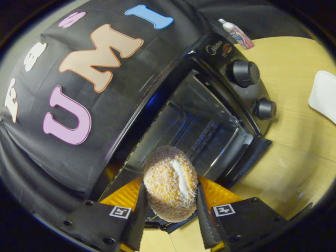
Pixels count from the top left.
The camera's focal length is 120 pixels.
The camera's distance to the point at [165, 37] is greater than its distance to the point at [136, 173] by 8 in.
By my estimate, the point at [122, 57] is 19 in from the camera.
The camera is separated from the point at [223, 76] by 4 in.
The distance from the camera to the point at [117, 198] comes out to 3 in.
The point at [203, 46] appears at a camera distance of 4 in.
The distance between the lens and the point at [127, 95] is 22 in.
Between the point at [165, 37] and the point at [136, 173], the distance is 28 in.
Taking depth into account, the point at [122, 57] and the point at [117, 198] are 24 in apart.
